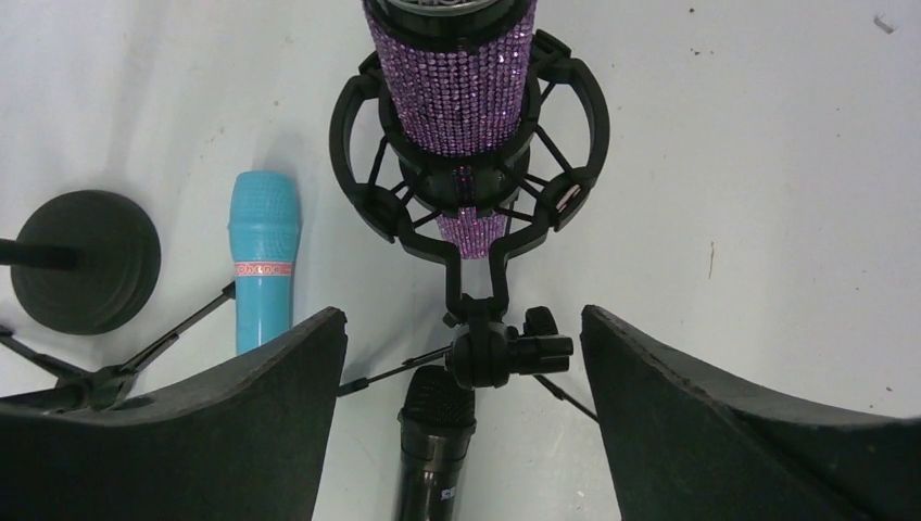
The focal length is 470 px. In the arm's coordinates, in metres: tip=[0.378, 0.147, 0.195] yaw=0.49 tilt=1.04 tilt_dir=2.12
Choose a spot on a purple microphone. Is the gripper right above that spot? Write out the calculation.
Purple microphone: at (452, 43)
Going straight down, the gripper lands at: (462, 316)
Offset right in the image ≈ 0.004 m
Offset up in the image ≈ 0.054 m
Image right, in the arm's axes = (cos(yaw), sin(yaw)) = (cos(0.49), sin(0.49)) = (0.882, 0.471)
Image up, in the arm's axes = (-sin(yaw), cos(yaw)) = (-0.471, 0.882)
Move = offset right * image right + offset up * image up = 0.004 * (0.882, 0.471) + 0.054 * (-0.471, 0.882) = (-0.022, 0.050) m
Goal = tip + move = (0.378, 0.147) + (-0.022, 0.050) = (0.356, 0.197) m
Distance to move = sqrt((-0.022)^2 + 0.050^2) = 0.055 m
Lined up (within 0.02 m)? 0.055 >= 0.02, so no
